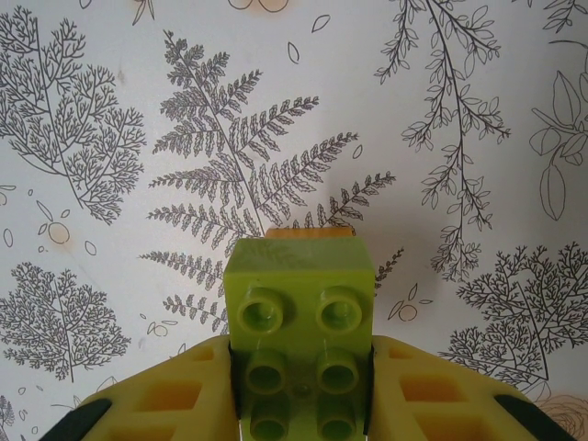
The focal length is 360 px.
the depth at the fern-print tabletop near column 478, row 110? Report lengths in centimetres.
11.8 centimetres
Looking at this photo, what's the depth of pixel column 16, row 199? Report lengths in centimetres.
14.0 centimetres
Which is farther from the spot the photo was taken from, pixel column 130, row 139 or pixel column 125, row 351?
pixel column 125, row 351
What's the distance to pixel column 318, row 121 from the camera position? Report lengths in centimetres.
12.3 centimetres
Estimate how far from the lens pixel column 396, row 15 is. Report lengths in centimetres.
11.1 centimetres
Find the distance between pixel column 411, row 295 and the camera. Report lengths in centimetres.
14.1 centimetres
